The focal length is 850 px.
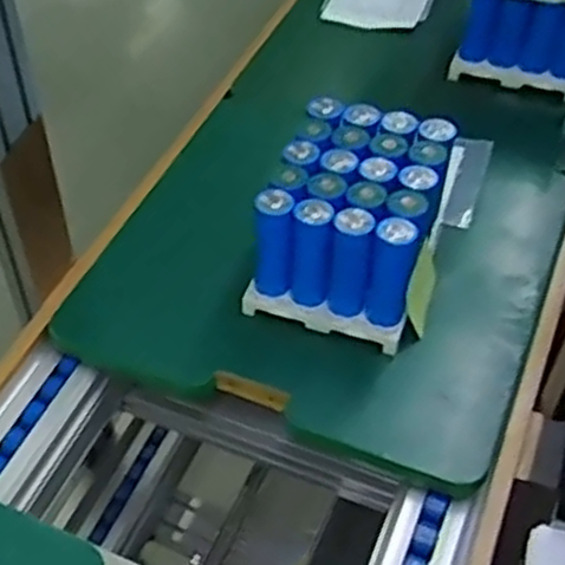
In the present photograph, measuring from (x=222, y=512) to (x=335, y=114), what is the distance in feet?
2.265

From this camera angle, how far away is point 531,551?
31.77 inches

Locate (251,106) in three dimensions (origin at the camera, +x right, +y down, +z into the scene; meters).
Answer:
(-0.051, -0.269, 1.319)

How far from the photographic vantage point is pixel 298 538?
1.275 meters

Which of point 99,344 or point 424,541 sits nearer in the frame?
point 424,541

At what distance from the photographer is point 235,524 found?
1.286 m

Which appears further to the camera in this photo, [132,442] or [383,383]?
[132,442]

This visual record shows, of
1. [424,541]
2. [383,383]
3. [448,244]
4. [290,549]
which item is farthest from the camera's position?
[290,549]

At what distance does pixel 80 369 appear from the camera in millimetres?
956

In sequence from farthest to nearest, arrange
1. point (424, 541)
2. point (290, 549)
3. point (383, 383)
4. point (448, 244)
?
point (290, 549)
point (448, 244)
point (383, 383)
point (424, 541)

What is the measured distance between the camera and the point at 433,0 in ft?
4.767

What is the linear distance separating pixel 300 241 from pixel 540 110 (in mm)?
538

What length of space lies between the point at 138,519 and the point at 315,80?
75.6cm

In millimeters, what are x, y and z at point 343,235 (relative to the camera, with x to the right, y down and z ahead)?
(59, -46, 860)

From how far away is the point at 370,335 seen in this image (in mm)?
940

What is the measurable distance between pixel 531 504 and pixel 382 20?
866mm

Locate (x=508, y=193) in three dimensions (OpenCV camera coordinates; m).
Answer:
(0.289, -0.113, 1.133)

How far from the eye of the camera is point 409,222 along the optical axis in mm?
863

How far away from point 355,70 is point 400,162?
0.535 meters

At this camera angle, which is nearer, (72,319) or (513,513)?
(513,513)

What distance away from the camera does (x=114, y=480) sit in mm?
1291

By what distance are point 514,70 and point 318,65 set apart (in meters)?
0.314

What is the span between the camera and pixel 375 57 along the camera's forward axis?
1.404 meters
